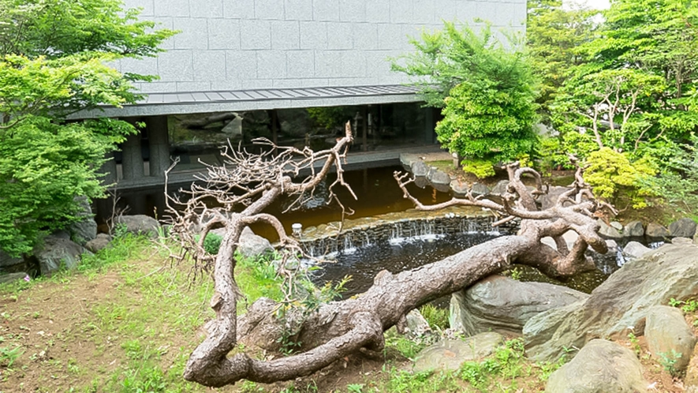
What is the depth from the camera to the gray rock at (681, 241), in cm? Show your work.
Edge pixels: (671, 240), (692, 240)
Real span parallel to the image plane ≈ 24.2 cm
Span in the image = 692 - 671 = 21 px
Focal length ≈ 500 px
Depth = focal length · real span / span in the image = 500 · 24.2 / 21 = 576.2 cm
